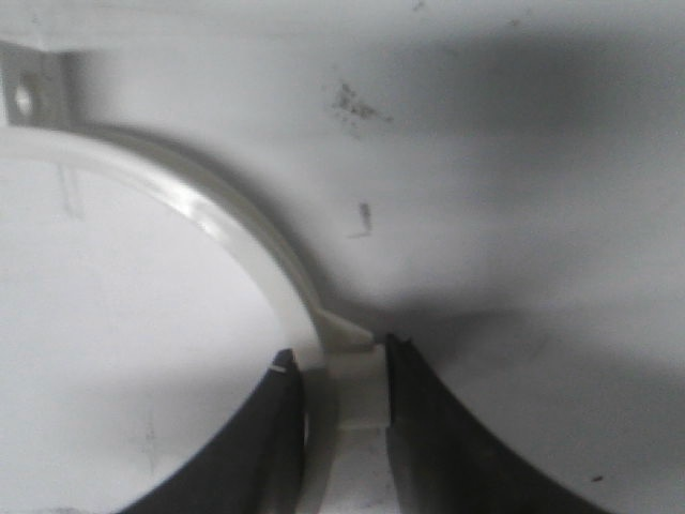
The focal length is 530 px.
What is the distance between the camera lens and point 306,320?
4.04 inches

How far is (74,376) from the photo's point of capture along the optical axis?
0.135 meters

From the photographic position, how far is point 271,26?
4.66 inches

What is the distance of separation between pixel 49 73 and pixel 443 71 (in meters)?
0.083

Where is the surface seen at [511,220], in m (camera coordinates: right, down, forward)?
(0.041, -0.006, 0.125)

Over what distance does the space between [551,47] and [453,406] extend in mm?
82

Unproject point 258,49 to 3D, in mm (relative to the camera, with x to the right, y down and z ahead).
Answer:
(-18, -44, 119)

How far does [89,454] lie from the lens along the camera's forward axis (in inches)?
5.48

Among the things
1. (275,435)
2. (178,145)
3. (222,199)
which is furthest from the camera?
(178,145)

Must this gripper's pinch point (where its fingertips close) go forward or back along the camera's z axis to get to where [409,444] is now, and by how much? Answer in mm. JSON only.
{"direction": "back", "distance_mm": 25}

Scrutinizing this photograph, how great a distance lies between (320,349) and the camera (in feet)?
0.336

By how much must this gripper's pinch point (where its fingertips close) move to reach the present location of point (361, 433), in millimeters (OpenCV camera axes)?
(3, 16, 17)

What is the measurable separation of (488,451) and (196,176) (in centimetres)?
7.1

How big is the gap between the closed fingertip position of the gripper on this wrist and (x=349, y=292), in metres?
0.024

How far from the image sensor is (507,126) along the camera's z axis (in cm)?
12.1

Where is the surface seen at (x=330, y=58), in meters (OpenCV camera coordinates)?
(-0.002, -0.042, 0.119)

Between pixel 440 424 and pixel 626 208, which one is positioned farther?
pixel 626 208

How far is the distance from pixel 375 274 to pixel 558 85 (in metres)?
0.060

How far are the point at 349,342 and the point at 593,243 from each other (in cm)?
6.4

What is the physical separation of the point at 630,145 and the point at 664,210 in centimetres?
1.8

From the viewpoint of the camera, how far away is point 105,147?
0.099 meters

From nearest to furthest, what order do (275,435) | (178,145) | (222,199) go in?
(275,435) < (222,199) < (178,145)

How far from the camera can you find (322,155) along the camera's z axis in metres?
0.123

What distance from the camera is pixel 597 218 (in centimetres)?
12.5

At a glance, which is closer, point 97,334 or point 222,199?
point 222,199

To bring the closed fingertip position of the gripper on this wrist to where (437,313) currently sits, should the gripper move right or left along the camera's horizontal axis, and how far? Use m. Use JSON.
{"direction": "right", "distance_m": 0.021}

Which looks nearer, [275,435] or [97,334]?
[275,435]
